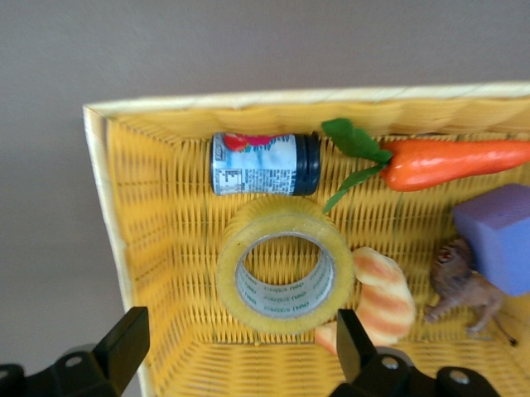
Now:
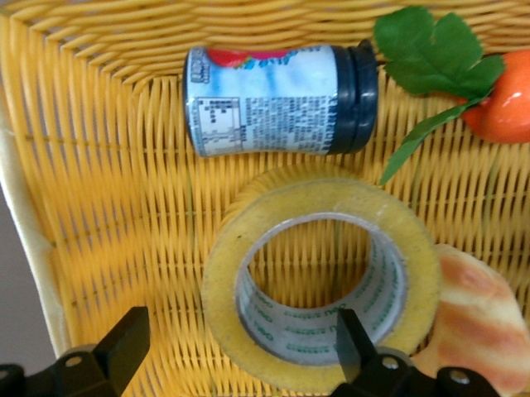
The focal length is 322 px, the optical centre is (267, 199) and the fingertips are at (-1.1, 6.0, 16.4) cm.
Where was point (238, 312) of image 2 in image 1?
[236, 286]
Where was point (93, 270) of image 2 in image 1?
[146, 259]
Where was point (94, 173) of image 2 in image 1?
[149, 199]
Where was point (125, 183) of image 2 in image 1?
[164, 203]
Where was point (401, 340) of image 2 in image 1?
[331, 305]
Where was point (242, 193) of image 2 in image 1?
[239, 214]
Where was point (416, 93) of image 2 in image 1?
[350, 155]
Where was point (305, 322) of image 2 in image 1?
[276, 294]
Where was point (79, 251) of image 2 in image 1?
[139, 247]
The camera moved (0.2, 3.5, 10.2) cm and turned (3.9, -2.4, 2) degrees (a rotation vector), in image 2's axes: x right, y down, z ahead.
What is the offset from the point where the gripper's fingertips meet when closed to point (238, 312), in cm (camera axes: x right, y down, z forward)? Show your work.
In image 1: (236, 286)
Lens distortion: small, but the parallax is too slight for a reliable depth
Depth by eye ≈ 15.3 cm
Right of the camera = (x - centre x) × depth / focal length = (238 - 267) × 15.3 / 322 = -1.4 cm
Down from the camera = (y - centre y) × depth / focal length = (312 - 199) × 15.3 / 322 = 5.4 cm
From the fingertips = (right, down, depth) - fingertips = (-1.4, 5.4, 15.3) - (-1.1, 6.0, 16.4) = (-0.3, -0.6, -1.1) cm
Between the fingers? yes
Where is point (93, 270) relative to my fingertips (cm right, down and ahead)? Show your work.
In image 1: (146, 259)
Lens distortion: small
Without the rotation = (146, 259) rotated by (-3.9, 2.4, -2) degrees = (162, 285)
Shift in x = 162 - 93 = 69 px
Pixels from centre = 162 - 267 = -105 px
Depth = (focal length × move right - pixels from centre × move ahead) / shift = (322 × 0.2 - (-105) × 10.2) / 69 = (64.4 - (-1071)) / 69 = 1135.4 / 69 = 16.5 cm
Right of the camera = (x - centre x) × depth / focal length = (93 - 267) × 16.5 / 322 = -8.9 cm
Down from the camera = (y - centre y) × depth / focal length = (270 - 199) × 16.5 / 322 = 3.6 cm
From the fingertips = (right, down, depth) - fingertips = (-8.9, 3.6, 16.5) - (-1.1, 6.0, 16.4) = (-7.8, -2.4, 0.1) cm
Between the fingers? no
